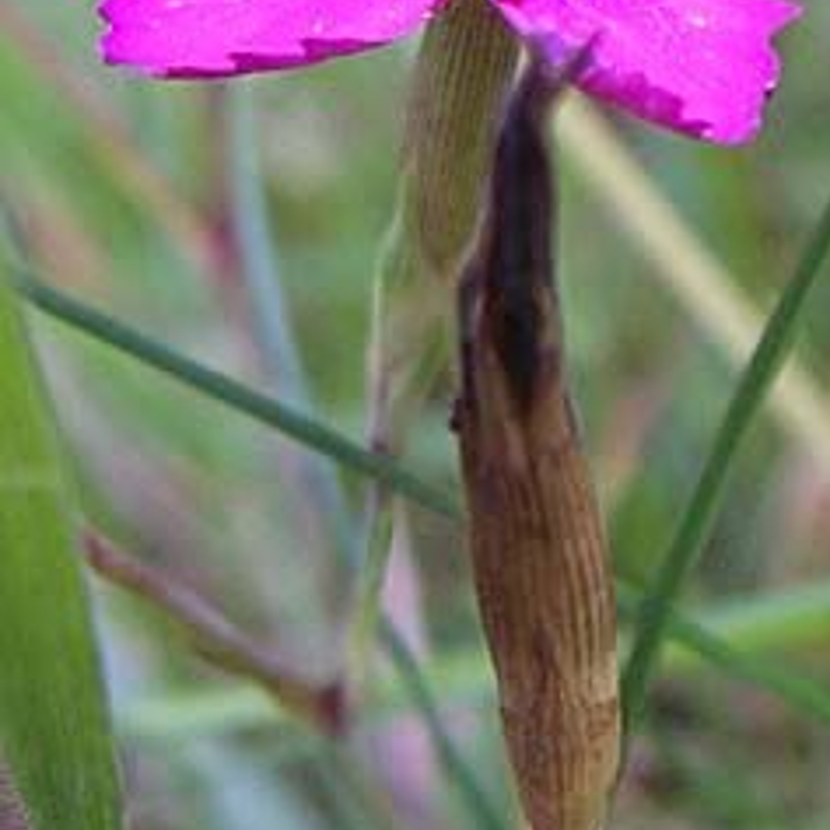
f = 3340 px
So how far is the thin green leaf at pixel (232, 393) from the dry brown sheath at pixel (534, 506) (inches)? 0.6 inches
How far from the camera would you say the flower stem at pixel (429, 236) is (inches)? 3.1 inches
